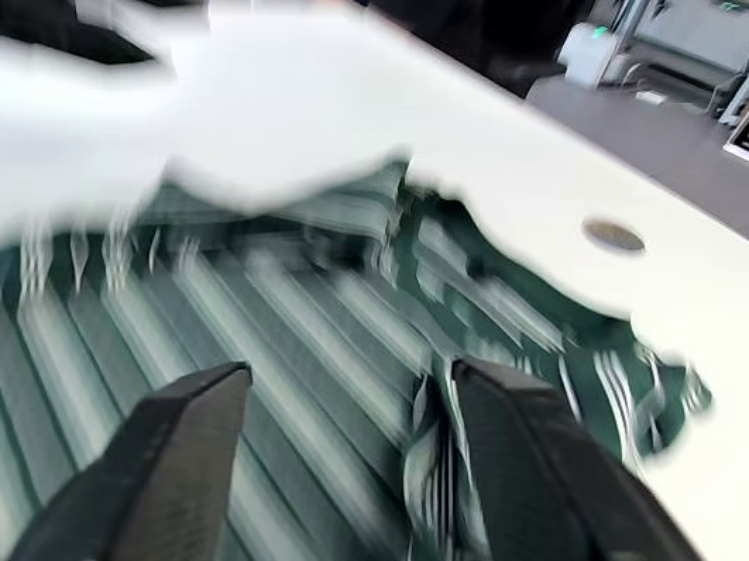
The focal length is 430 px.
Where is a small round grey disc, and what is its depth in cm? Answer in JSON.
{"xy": [618, 238], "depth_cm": 34.4}
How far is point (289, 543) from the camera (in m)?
0.17
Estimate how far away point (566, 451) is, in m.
0.06
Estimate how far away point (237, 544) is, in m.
0.16
